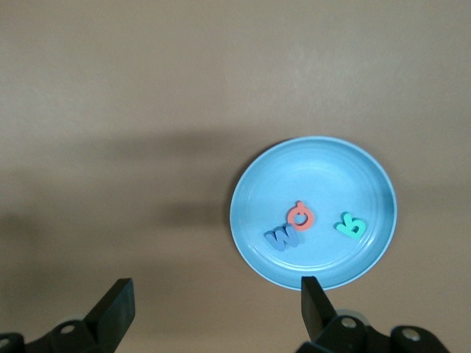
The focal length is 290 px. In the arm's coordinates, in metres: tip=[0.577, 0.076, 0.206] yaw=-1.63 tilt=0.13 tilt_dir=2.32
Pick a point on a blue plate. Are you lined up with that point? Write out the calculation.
Blue plate: pixel (327, 173)
Going straight down, the gripper lands at: (240, 194)
Offset right in the image ≈ 0.106 m
Offset up in the image ≈ 0.024 m
Image right, in the arm's axes = (cos(yaw), sin(yaw)) = (cos(-1.63), sin(-1.63)) = (-0.059, -0.998)
Image up, in the arm's axes = (-sin(yaw), cos(yaw)) = (0.998, -0.059)
Move = offset right × image right + offset up × image up = 0.106 × (-0.059, -0.998) + 0.024 × (0.998, -0.059) = (0.018, -0.107) m
Target = tip + move = (0.577, 0.076) + (0.018, -0.107) = (0.595, -0.031) m
Length of the move = √(0.018² + (-0.107)²) = 0.109 m
Lined up (within 0.02 m)? 0.109 ≥ 0.02, so no
